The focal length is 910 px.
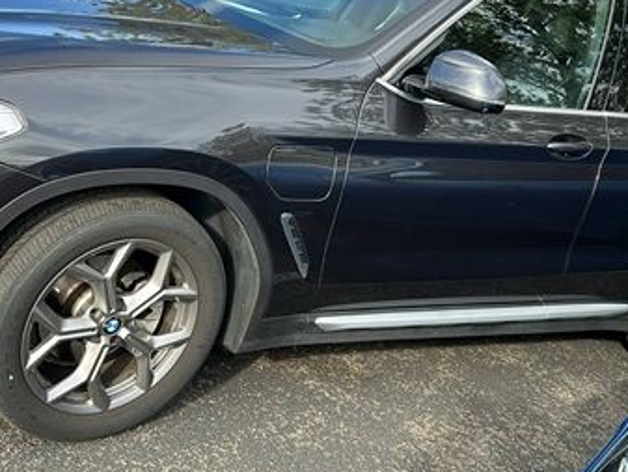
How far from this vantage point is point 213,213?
293cm

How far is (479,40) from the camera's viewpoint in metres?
3.31

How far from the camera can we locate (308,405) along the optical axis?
3396mm

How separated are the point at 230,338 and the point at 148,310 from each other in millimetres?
345

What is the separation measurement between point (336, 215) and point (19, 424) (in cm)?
117

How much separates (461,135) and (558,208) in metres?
0.61

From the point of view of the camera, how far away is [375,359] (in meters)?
3.84

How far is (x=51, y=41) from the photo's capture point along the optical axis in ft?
8.75

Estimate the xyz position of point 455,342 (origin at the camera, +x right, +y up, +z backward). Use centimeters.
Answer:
(65, -48, -418)

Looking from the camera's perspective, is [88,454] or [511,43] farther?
[511,43]

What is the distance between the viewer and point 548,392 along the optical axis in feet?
13.0

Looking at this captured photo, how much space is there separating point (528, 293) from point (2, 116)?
2.17m

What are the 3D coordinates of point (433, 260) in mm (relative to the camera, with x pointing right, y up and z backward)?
(438, -88, -3334)

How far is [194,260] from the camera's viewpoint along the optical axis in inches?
112

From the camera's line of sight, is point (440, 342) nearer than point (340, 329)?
No

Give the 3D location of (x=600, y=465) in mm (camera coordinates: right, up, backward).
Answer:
(695, -553, -2224)

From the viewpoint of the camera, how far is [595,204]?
12.0 ft

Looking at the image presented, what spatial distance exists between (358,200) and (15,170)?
1.12m

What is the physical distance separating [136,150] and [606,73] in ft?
6.66

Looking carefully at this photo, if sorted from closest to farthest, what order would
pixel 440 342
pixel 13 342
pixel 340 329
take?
pixel 13 342
pixel 340 329
pixel 440 342

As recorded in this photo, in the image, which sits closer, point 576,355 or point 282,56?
point 282,56

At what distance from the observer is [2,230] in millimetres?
2564

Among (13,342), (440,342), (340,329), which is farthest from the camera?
(440,342)
